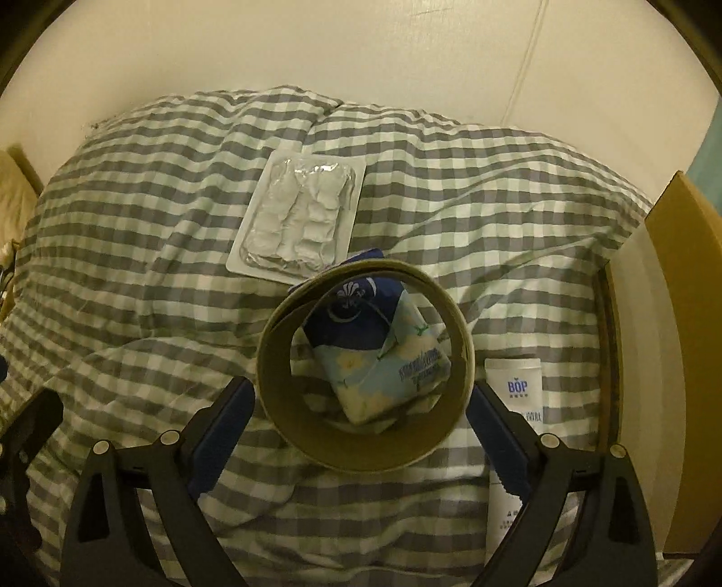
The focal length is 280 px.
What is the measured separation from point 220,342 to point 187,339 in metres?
0.020

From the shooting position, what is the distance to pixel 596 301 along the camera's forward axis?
137mm

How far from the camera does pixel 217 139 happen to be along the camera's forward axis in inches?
6.28

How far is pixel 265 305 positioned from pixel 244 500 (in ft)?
0.327

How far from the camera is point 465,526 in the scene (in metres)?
0.086

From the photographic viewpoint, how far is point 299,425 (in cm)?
10.5

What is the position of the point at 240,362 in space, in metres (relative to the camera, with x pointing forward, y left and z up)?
(0.132, 0.063, -0.032)

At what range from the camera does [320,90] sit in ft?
0.681

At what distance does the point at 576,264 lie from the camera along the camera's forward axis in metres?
0.140

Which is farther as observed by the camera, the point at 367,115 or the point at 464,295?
the point at 367,115

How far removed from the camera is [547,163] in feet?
0.513

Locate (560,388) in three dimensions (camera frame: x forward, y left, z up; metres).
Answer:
(0.117, -0.107, -0.047)

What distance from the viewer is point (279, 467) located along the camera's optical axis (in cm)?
10.2

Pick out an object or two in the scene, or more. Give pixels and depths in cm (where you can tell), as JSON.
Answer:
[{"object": "clear blister pack", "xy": [298, 221]}, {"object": "cardboard box wall", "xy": [654, 343]}, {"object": "checked duvet", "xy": [136, 253], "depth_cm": 13.4}, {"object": "white BOP tube", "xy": [515, 407]}, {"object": "brown tape ring", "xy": [366, 366]}]

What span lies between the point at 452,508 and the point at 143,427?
0.152 m

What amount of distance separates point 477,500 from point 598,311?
139 millimetres

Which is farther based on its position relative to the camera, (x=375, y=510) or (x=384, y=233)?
(x=384, y=233)

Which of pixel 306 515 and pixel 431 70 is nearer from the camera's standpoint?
pixel 306 515
